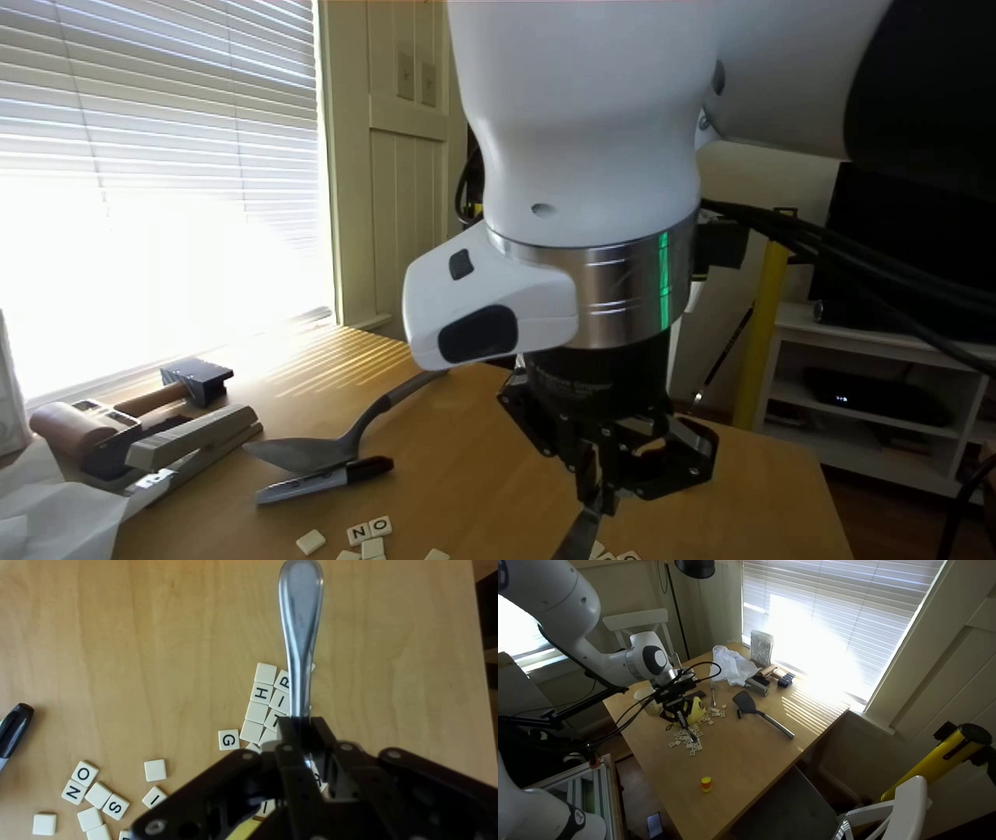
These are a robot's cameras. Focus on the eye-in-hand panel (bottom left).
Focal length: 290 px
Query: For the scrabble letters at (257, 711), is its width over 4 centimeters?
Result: No
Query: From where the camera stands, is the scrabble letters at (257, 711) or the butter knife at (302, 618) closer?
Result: butter knife
